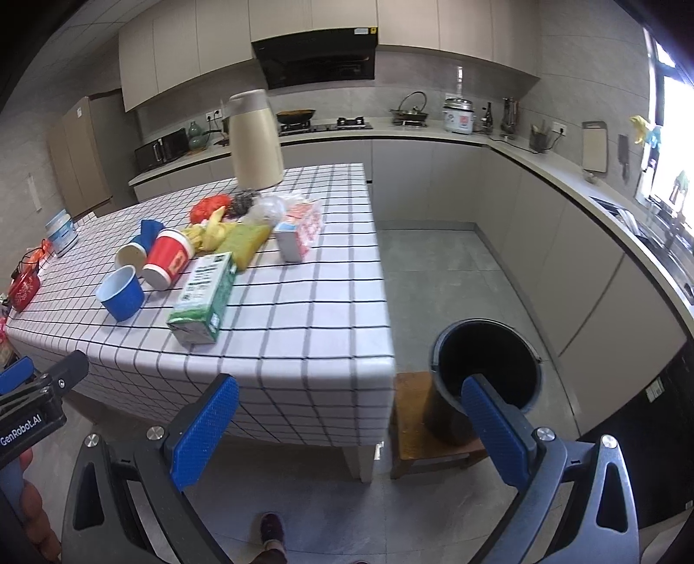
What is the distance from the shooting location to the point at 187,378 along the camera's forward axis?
249 millimetres

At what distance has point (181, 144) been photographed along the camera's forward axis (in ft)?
5.776

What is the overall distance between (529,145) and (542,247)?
1.133 m

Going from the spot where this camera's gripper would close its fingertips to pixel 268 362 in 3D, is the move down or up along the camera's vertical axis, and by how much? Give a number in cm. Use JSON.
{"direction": "down", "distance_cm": 2.8}

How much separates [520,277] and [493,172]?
2.523 feet

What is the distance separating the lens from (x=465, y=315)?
56.10 inches

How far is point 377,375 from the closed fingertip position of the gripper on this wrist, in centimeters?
11.7

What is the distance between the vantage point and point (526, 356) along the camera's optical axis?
18.19 inches

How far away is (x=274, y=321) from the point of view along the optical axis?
0.947 ft

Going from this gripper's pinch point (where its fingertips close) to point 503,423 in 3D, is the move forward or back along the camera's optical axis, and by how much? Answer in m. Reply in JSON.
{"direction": "back", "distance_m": 0.055}

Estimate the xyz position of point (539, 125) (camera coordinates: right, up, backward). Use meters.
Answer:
(1.583, 1.428, -1.418)

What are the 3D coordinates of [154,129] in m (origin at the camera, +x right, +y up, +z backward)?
(-1.984, 1.705, -1.735)

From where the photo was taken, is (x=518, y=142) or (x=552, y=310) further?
(x=518, y=142)

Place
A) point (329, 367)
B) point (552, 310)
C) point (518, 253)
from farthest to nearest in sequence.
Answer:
point (518, 253)
point (552, 310)
point (329, 367)

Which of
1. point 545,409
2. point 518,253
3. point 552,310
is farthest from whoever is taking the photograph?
point 518,253

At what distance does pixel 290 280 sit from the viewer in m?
0.338

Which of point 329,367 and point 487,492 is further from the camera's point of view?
point 487,492

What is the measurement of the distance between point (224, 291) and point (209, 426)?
249mm

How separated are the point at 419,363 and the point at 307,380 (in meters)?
1.083

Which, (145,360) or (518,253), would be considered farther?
(518,253)

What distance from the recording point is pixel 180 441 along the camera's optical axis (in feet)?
0.210

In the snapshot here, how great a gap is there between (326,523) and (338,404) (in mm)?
851

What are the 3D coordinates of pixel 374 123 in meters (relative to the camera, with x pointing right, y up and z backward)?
(0.206, 1.382, -1.782)

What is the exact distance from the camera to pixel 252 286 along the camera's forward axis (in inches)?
13.22

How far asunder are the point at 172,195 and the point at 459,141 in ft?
5.965

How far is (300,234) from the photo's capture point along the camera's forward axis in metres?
0.350

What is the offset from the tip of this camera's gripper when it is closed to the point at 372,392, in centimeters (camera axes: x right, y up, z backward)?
(2.2, -5.6, -11.9)
